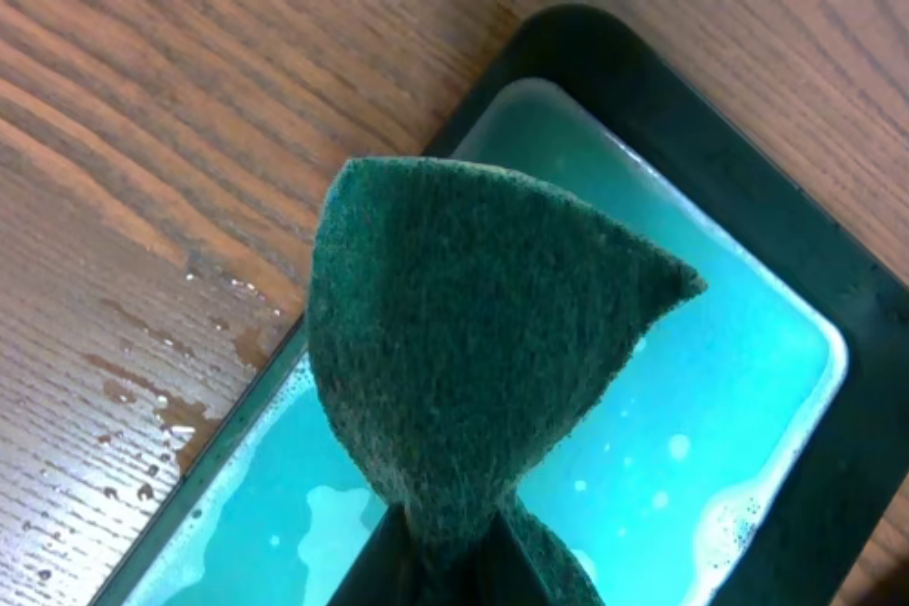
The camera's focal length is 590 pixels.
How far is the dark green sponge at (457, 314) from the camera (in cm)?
8.9
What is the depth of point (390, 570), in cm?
7.0
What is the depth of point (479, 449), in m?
0.082
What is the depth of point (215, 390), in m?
0.186
